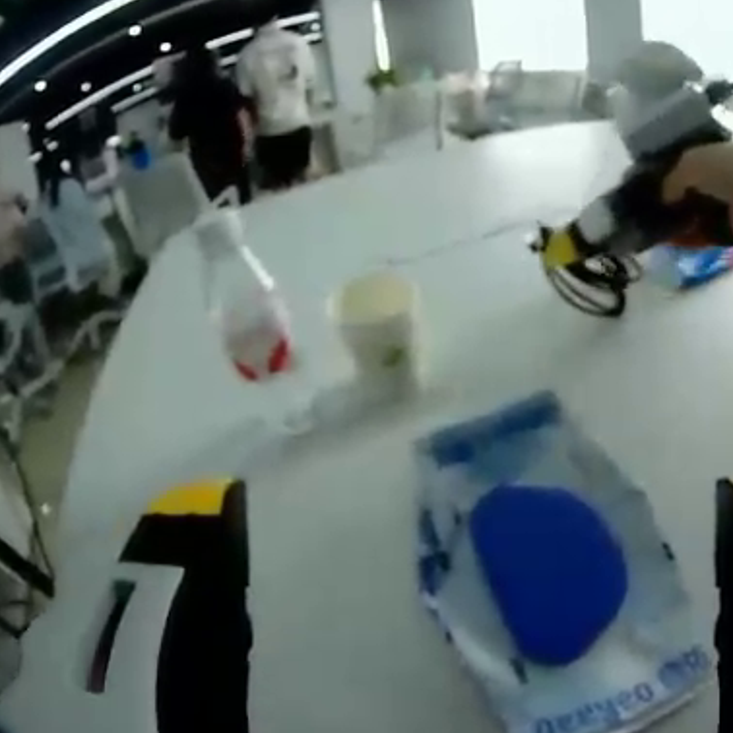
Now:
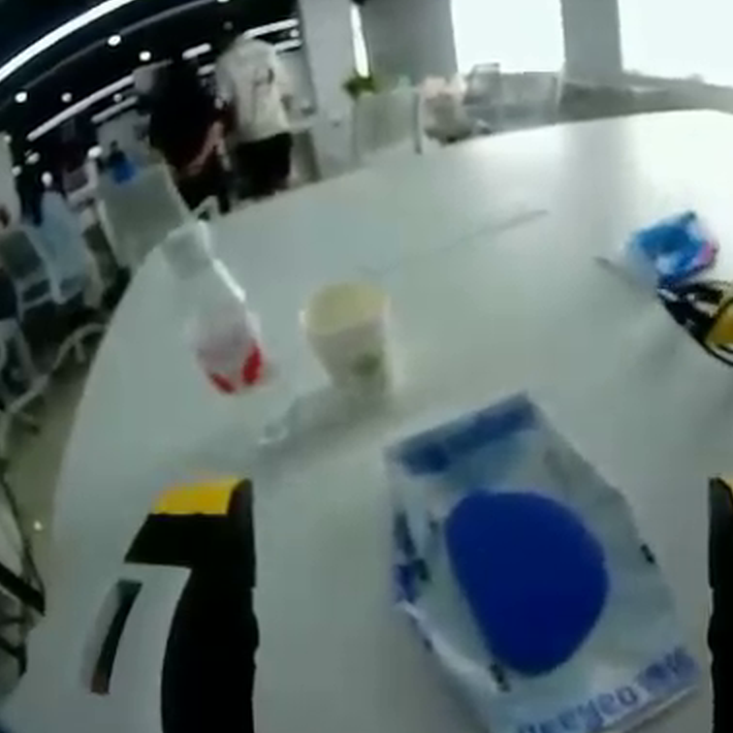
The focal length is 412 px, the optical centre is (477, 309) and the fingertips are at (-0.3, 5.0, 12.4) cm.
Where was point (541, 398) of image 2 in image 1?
[567, 395]
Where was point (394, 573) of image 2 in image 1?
[417, 564]
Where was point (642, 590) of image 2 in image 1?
[662, 587]
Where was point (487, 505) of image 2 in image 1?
[511, 499]
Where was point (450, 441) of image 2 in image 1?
[476, 435]
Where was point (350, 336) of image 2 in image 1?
[377, 327]
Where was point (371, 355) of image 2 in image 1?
[398, 347]
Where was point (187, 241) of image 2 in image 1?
[216, 227]
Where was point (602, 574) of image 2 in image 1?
[622, 571]
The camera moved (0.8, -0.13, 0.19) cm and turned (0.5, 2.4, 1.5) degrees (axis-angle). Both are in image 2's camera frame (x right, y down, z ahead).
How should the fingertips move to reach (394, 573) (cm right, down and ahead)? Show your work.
Match in image 1: (417, 564)
Lens distortion: too large to triangulate
Estimated depth ~ 18.8 cm
Right of the camera ~ -4.5 cm
Down from the camera ~ 14.4 cm
From the fingertips = (right, down, depth) - fingertips = (-4.5, 14.4, 18.8) - (-0.3, 5.0, 12.4) = (-4.2, 9.4, 6.4) cm
Between the fingers? no
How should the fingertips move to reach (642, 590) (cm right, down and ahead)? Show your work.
Match in image 1: (662, 587)
Lens distortion: too large to triangulate
Estimated depth ~ 16.1 cm
Right of the camera ~ 8.4 cm
Down from the camera ~ 14.3 cm
From the fingertips = (right, down, depth) - fingertips = (8.4, 14.3, 16.1) - (-0.3, 5.0, 12.4) = (8.7, 9.3, 3.7) cm
Between the fingers? no
